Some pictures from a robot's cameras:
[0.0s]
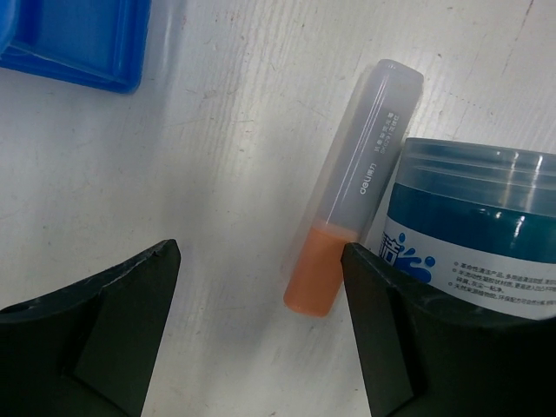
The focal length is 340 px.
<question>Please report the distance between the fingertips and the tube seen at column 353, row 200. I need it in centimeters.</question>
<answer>5.1 cm</answer>
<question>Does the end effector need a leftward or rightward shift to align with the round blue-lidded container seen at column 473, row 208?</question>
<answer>right</answer>
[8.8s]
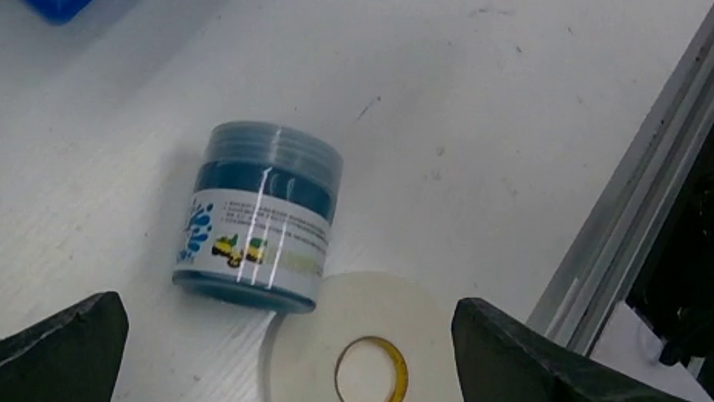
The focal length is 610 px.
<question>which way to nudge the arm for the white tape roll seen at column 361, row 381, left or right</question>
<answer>right</answer>
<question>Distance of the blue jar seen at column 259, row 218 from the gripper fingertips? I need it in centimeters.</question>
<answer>9.7 cm</answer>
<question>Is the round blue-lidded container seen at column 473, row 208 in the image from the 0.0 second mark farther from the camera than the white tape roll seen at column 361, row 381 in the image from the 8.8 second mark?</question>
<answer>no</answer>
